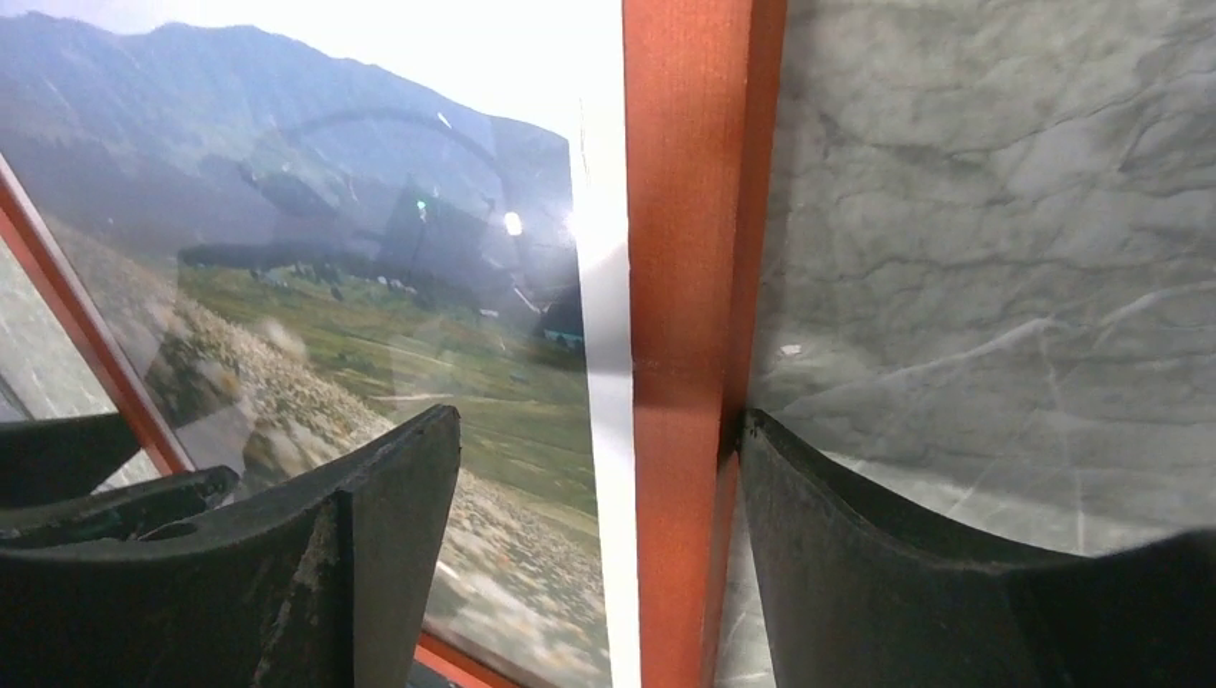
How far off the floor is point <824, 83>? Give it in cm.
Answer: 0.0 centimeters
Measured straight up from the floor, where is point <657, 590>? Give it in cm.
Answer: 1.6 centimeters
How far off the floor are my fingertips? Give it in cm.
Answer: 1.8 centimeters
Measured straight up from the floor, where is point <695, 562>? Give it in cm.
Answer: 1.5 centimeters
